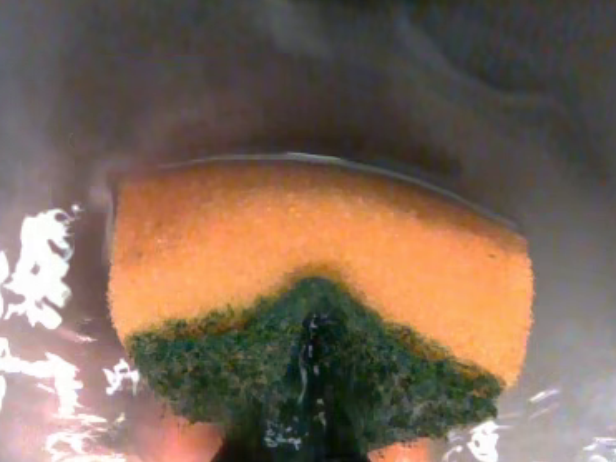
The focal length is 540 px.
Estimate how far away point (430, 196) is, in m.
0.078
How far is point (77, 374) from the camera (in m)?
0.093
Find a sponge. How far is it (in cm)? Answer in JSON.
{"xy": [259, 245], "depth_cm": 7.1}
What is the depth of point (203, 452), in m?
0.092
